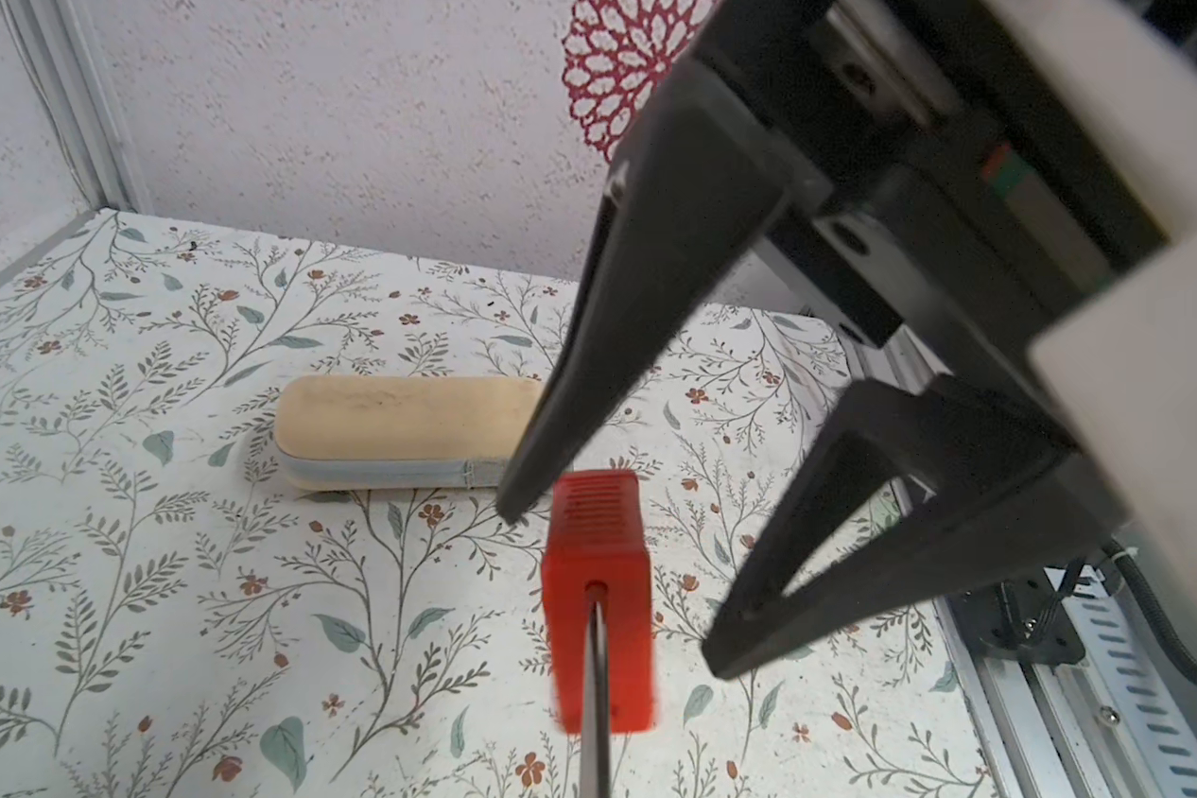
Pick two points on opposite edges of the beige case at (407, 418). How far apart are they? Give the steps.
Physical size ≈ 6.8 cm
Endpoints: (407, 377), (407, 489)
Apparent size = 489 − 377 = 112 px
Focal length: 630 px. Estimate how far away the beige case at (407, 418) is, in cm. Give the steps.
Depth = focal length × physical size ÷ apparent size = 630 × 6.8 ÷ 112 = 38.2 cm
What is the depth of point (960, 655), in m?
0.378
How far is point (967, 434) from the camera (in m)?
0.121
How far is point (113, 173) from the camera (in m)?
0.630
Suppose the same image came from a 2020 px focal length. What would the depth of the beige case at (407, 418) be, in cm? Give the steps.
Depth = focal length × physical size ÷ apparent size = 2020 × 6.8 ÷ 112 = 122.6 cm
